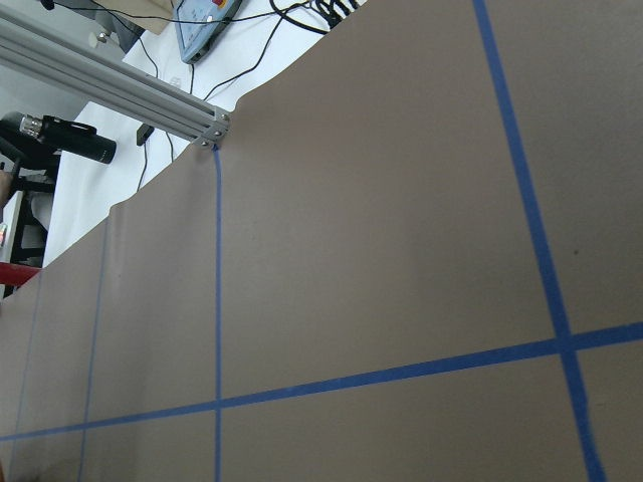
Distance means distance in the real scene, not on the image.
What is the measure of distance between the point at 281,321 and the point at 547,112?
1.058 feet

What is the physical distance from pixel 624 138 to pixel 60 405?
39.51 inches

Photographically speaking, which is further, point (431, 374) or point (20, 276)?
point (20, 276)

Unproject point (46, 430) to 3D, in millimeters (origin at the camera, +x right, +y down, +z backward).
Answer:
(-552, 383, -926)

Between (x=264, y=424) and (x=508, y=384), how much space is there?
0.269m

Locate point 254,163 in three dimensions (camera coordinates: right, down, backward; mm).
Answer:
(-88, -100, -610)

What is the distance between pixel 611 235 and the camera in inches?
11.81

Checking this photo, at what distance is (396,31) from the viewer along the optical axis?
0.477 m

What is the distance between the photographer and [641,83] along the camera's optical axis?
1.003 ft

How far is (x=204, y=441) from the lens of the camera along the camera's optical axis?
0.556 metres

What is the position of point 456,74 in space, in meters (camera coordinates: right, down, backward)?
(0.120, -0.147, -0.412)

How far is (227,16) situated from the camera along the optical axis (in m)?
0.960

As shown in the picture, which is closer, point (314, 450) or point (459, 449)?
point (459, 449)

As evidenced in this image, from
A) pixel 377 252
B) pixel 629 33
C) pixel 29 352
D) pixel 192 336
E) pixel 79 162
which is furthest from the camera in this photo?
pixel 79 162

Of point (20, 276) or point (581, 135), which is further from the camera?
point (20, 276)

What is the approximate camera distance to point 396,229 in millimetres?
423

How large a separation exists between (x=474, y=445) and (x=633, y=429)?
0.103 m

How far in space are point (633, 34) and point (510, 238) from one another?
0.160 m

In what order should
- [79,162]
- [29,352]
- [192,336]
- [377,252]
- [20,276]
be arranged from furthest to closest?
[79,162], [20,276], [29,352], [192,336], [377,252]

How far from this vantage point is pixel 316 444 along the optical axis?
433mm

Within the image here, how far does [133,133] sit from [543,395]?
3.968 feet

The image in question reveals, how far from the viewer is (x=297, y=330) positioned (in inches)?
19.05

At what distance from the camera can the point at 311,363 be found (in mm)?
460
